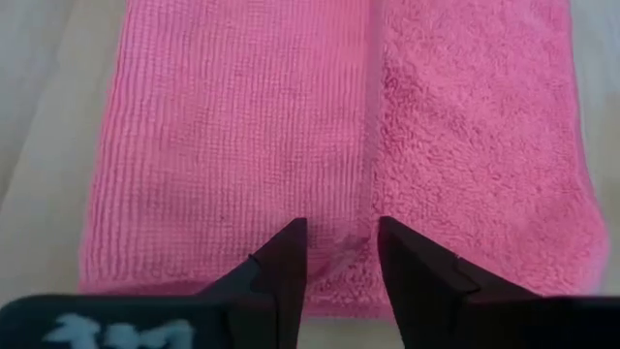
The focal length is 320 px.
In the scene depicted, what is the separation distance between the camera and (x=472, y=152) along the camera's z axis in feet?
0.44

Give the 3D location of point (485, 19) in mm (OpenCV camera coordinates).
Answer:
(86, -76, 152)

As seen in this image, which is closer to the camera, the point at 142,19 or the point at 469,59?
the point at 142,19

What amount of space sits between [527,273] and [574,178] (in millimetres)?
54

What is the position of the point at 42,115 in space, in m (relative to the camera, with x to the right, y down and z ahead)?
(-0.089, -0.020, 0.103)

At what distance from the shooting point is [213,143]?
110mm

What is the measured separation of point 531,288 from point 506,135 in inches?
2.60

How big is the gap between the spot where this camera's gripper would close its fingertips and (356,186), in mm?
18

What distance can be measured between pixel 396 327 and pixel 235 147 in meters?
0.09

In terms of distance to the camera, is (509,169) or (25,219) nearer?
(25,219)

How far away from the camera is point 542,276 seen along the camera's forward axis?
13.0cm

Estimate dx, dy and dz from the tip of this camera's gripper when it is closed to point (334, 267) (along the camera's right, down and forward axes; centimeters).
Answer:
(-0.2, 1.4, 0.3)

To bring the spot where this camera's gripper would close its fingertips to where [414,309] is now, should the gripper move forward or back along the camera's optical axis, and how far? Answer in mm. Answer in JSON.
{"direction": "back", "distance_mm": 33}

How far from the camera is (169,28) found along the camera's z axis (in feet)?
0.37

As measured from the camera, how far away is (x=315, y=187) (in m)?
0.12

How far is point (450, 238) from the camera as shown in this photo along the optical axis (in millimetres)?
125

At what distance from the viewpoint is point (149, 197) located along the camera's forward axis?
0.331 ft

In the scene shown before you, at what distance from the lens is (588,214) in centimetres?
14.2

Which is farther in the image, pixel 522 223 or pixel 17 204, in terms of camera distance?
pixel 522 223

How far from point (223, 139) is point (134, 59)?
0.134 ft

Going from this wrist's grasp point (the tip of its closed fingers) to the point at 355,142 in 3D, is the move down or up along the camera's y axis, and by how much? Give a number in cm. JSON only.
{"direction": "up", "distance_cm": 3.1}

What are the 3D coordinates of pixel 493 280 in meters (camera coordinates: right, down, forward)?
(0.037, 0.021, 0.063)

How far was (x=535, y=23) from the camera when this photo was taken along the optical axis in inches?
6.31

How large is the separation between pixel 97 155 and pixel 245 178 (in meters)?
0.05

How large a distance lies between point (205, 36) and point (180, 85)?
0.02 metres
